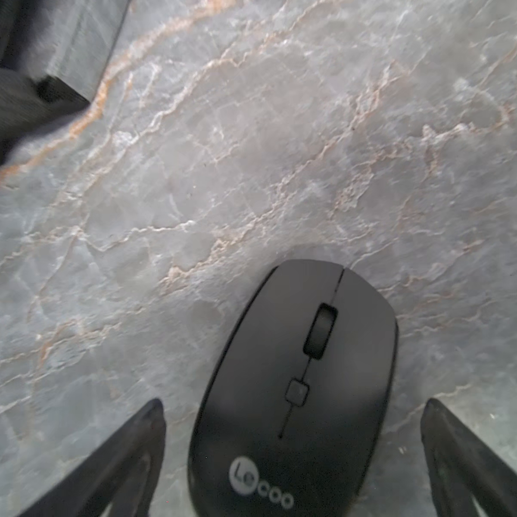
Could you work out the full three-part move from my fingertips to the mouse @ (296, 393) (millimetres)? A rough figure will do.
Answer: right 2, then up 9, then forward 2
